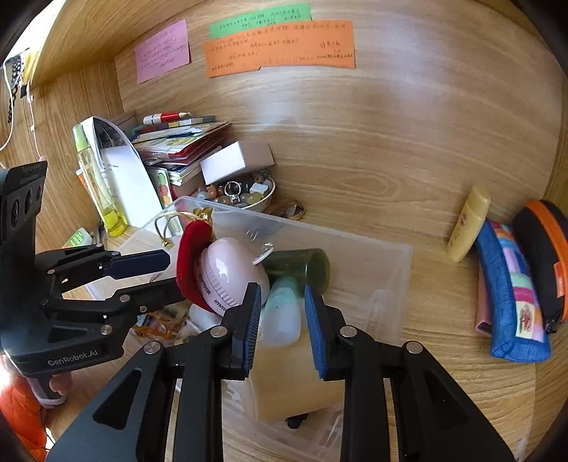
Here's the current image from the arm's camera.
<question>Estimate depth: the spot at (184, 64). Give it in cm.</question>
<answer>24.0 cm</answer>
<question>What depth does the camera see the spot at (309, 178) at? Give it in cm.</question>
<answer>30.0 cm</answer>
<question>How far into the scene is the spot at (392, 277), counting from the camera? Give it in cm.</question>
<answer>17.3 cm</answer>
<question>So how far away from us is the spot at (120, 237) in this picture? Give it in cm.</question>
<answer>32.2 cm</answer>
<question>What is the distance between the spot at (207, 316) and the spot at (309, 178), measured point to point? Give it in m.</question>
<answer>0.227 m</answer>
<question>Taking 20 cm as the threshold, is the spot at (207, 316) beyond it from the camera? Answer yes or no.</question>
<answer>no</answer>
